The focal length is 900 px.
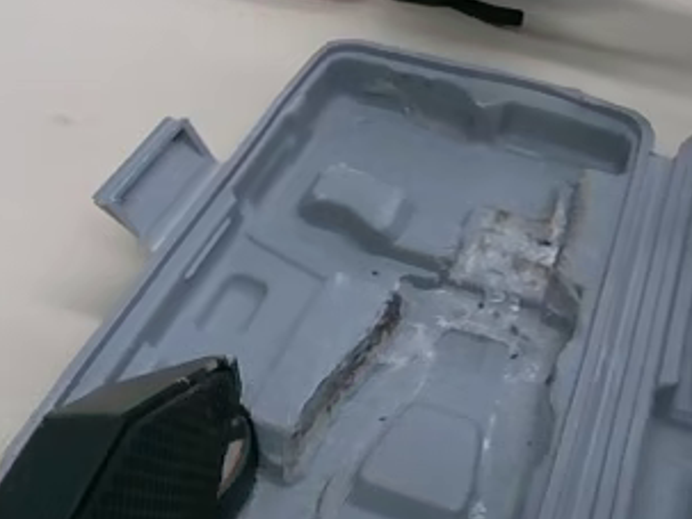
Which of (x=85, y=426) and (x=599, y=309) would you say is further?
(x=599, y=309)

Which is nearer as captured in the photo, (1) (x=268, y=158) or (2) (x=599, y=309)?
(2) (x=599, y=309)

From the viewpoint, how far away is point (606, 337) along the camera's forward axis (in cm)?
22.2

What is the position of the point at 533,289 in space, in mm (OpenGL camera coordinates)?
(52, -8, -246)

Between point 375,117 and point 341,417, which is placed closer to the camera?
point 341,417

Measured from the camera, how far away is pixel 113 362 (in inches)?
9.05

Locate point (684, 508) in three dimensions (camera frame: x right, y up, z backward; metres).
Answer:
(0.078, -0.057, -0.196)

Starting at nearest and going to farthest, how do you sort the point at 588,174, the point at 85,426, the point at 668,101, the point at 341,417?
the point at 85,426 → the point at 341,417 → the point at 588,174 → the point at 668,101

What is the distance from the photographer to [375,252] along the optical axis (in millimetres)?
262

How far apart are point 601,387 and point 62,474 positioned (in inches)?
6.47

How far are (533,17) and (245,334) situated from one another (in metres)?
0.20

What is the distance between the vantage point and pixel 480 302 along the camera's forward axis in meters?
0.24

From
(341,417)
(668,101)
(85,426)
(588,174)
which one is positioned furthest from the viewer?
(668,101)

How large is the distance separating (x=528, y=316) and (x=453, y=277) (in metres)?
0.03

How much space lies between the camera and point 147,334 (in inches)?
9.40

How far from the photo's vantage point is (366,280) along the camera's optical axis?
251 mm

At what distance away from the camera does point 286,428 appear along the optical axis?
0.21 meters

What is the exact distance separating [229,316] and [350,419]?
0.152 feet

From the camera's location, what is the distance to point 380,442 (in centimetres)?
21.4

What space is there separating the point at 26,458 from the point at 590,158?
247 millimetres

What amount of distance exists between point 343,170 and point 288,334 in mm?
62

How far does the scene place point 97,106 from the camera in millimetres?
330

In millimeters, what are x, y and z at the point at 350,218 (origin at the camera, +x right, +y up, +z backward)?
(2, 12, -266)
